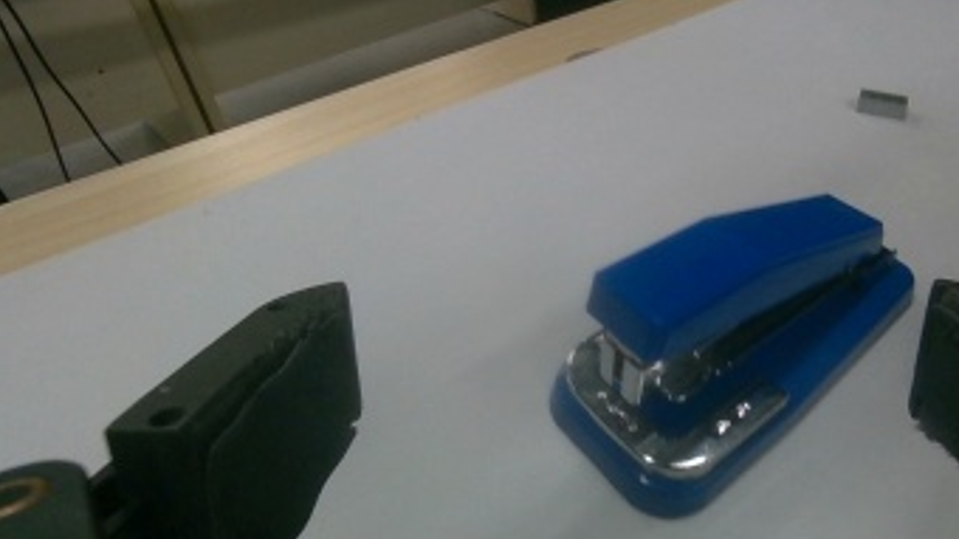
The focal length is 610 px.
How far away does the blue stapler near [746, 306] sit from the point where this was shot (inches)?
6.1 inches
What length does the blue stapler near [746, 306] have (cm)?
11.2 centimetres
